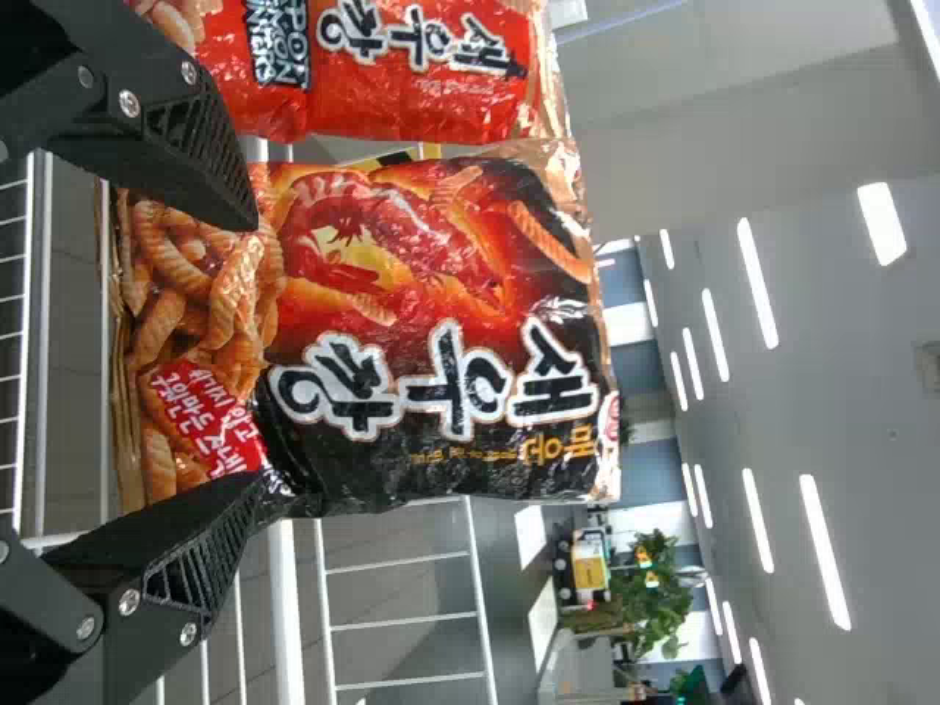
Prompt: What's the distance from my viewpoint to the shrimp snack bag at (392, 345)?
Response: 0.223 meters

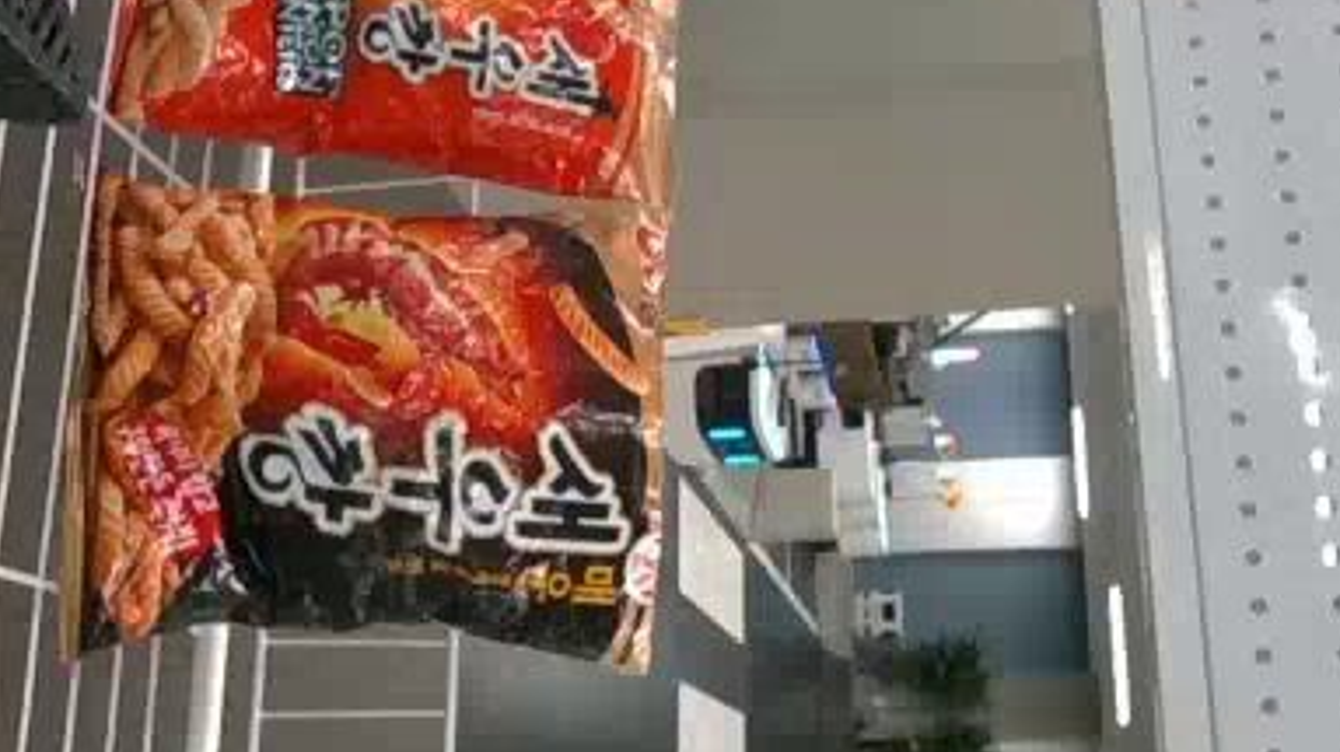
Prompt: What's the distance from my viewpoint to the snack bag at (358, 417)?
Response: 0.454 meters

